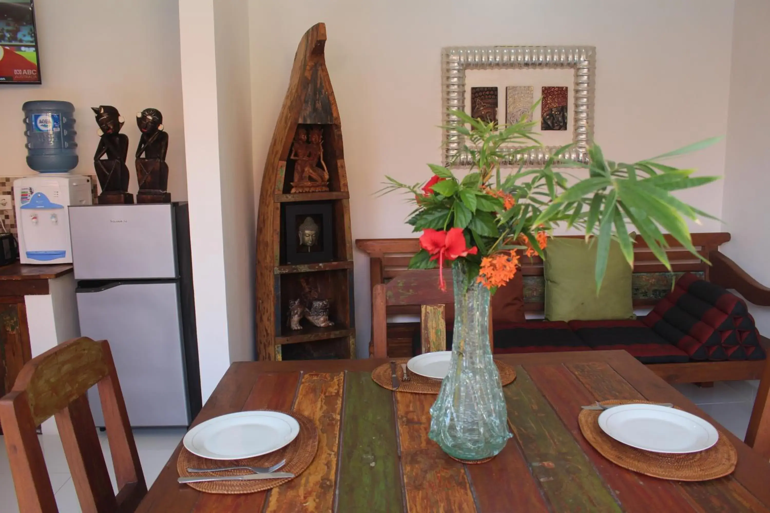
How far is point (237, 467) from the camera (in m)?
1.261
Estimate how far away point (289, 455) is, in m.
1.300
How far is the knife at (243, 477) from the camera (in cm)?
123.4
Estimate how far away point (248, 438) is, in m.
1.399
